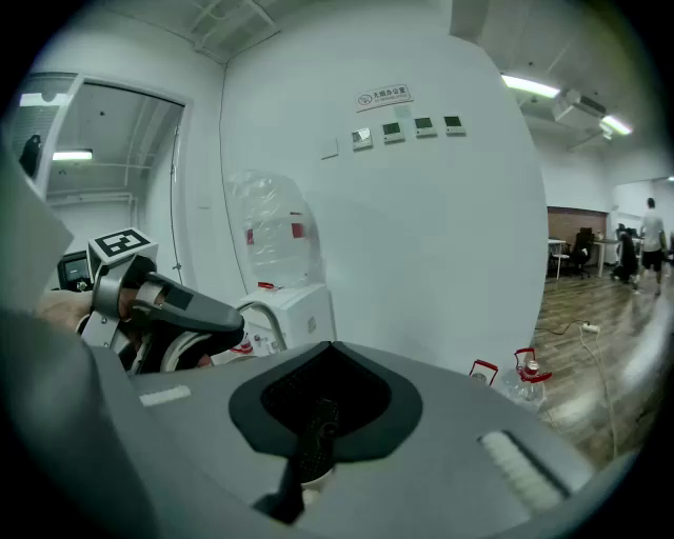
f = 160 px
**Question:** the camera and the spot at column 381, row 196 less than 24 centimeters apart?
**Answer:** No.

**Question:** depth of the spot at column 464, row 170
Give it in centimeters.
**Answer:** 42.4

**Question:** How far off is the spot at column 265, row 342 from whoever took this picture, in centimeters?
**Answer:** 52.4

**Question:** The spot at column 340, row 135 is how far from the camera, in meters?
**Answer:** 0.552

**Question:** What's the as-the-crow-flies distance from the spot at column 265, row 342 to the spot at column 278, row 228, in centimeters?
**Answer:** 41.1

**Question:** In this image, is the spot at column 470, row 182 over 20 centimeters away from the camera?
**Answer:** Yes.

